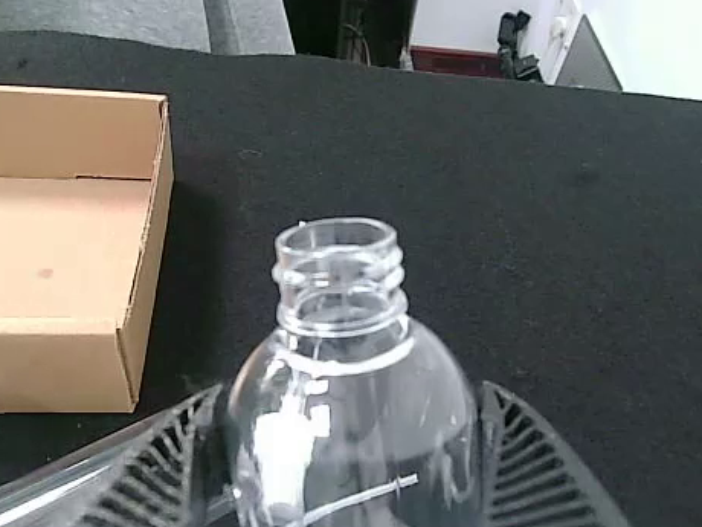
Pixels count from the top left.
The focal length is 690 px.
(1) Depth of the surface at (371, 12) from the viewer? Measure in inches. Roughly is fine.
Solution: Around 54 in
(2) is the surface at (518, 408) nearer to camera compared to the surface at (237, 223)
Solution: Yes
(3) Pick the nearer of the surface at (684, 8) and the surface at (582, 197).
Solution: The surface at (582, 197)
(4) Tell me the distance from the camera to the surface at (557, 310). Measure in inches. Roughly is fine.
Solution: Around 13 in
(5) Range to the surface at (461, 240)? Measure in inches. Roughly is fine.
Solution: Around 14 in
